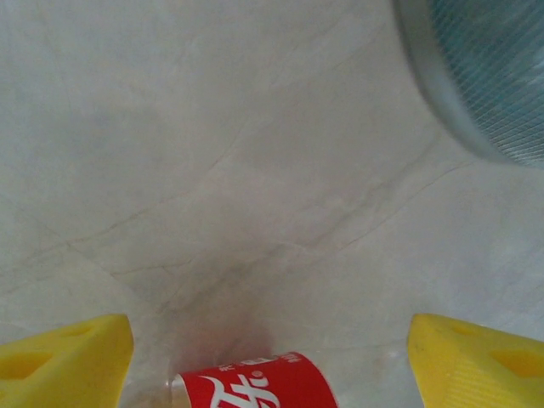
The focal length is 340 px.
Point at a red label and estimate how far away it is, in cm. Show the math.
Position in the image: (286, 380)
Endpoints: (184, 380), (325, 380)
Apparent size = 325 - 184 = 141 px
Actual size ≈ 4.7 cm
Distance = focal length · actual size / apparent size = 340 · 4.7 / 141 = 11.3 cm
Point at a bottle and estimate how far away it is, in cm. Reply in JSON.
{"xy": [371, 377], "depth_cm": 17.6}
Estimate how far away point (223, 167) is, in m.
0.13
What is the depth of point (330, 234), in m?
0.15
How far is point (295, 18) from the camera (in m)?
0.13
